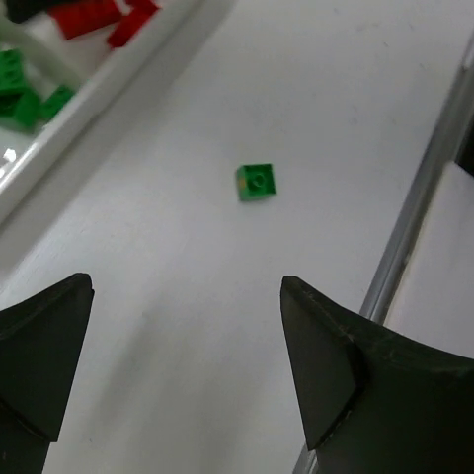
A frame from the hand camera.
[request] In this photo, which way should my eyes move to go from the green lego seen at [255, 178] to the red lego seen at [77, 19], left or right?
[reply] Left
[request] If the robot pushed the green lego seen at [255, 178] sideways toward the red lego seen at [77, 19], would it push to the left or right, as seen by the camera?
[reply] Left
